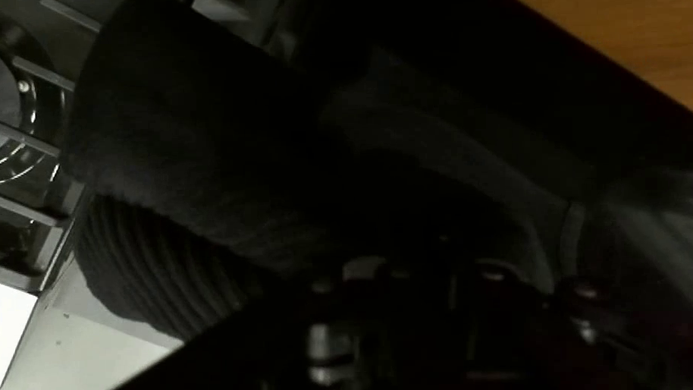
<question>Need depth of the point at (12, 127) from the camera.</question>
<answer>About 50.1 centimetres</answer>
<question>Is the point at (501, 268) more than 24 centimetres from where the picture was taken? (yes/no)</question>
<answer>No</answer>
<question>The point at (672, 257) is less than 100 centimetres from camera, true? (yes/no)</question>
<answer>Yes</answer>
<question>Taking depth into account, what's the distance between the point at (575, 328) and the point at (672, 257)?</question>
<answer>About 48.5 centimetres</answer>
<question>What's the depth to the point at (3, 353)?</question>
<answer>About 52.8 centimetres</answer>
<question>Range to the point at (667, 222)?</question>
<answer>About 48.3 centimetres</answer>
